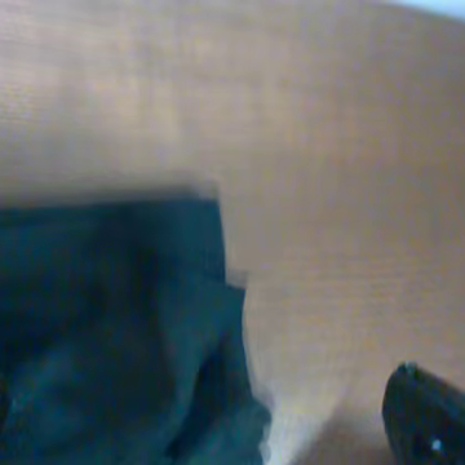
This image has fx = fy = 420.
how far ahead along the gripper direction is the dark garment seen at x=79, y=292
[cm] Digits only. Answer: 7.9
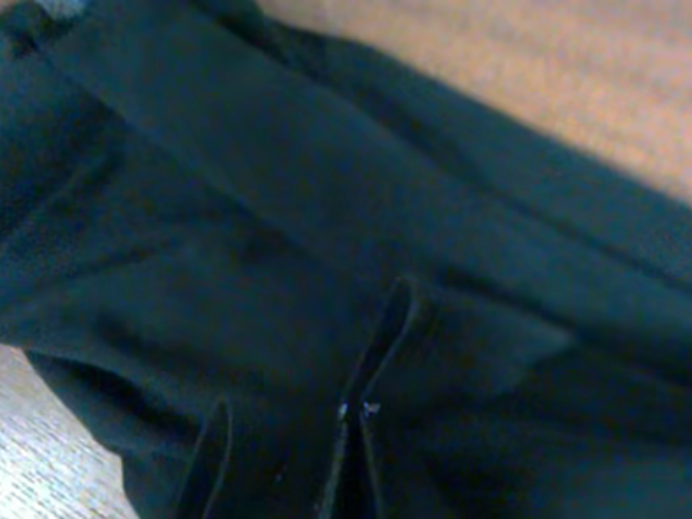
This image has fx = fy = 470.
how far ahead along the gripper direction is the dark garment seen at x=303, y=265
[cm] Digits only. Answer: 7.5
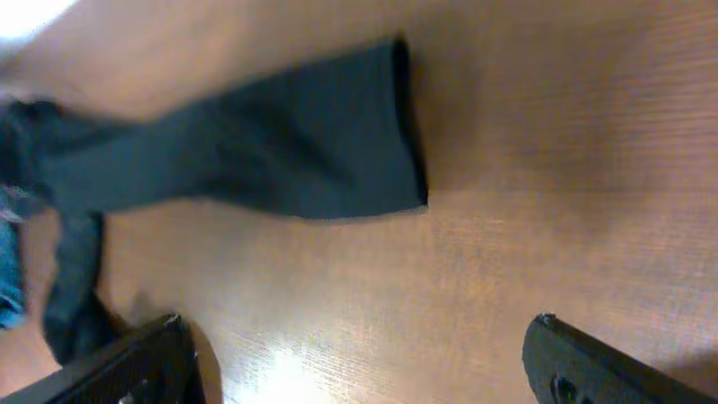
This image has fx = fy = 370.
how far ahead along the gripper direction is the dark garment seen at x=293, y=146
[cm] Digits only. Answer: 14.6
